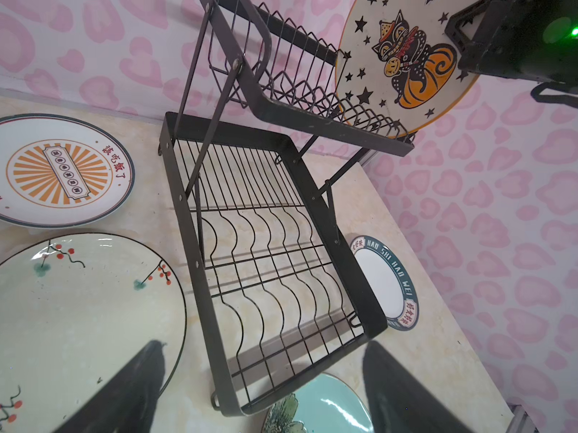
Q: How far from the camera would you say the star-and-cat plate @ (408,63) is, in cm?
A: roughly 31.4cm
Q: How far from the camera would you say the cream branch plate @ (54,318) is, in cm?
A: roughly 22.2cm
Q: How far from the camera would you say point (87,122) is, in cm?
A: roughly 35.9cm
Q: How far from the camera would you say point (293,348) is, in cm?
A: roughly 36.7cm
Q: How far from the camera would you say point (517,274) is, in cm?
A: roughly 65.5cm
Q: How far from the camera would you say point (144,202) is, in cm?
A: roughly 34.7cm
